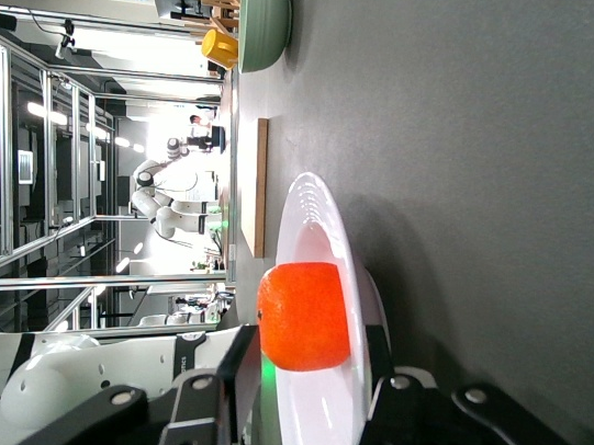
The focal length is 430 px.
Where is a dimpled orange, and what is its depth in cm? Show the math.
Pixel: (302, 323)
Opposite edges: (295, 263), (308, 369)
Apparent span = sqrt((308 - 295)**2 + (369 - 263)**2) = 107 px
Real span ~ 5.4 cm
Distance = focal length * real span / apparent span = 430 * 5.4 / 107 = 21.7 cm
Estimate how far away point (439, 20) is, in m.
0.18
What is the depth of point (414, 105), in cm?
20.1
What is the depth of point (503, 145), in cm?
14.0
